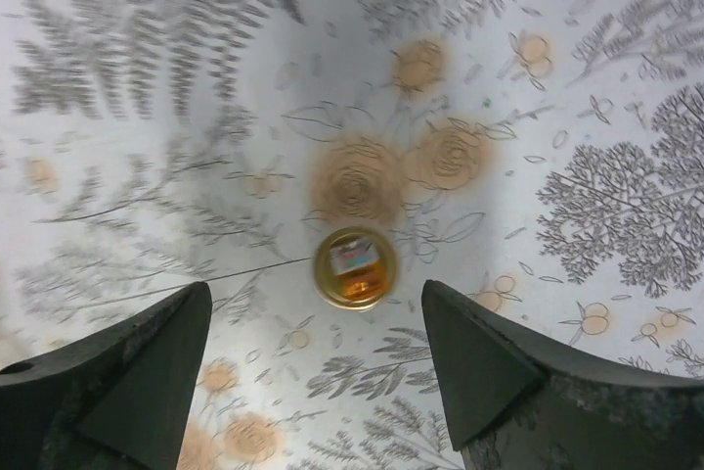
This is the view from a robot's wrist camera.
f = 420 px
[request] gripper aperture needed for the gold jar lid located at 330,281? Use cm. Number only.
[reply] 3.8
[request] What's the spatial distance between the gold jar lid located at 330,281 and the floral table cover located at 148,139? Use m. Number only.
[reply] 0.106
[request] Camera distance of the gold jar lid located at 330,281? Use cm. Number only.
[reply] 19.4
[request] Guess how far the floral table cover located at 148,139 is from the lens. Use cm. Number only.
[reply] 19.3
